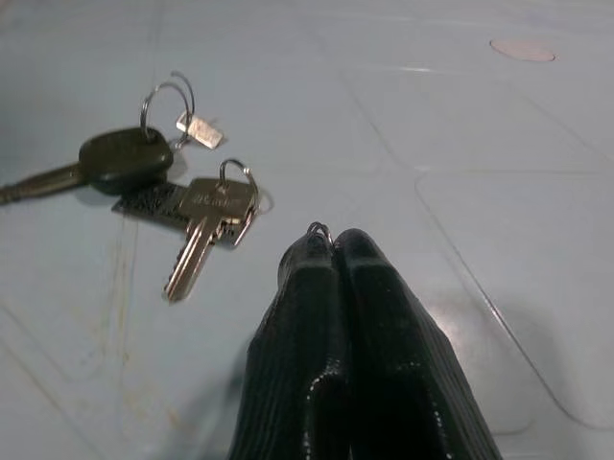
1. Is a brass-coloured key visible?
yes
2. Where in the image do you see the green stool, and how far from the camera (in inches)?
I'd need a view that shows the green stool, and this one doesn't.
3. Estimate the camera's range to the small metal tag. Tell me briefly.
Around 6.8 inches.
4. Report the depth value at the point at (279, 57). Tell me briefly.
Looks like 9.4 inches.
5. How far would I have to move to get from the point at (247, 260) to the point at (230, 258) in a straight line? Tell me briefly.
I'd say 0.2 inches.
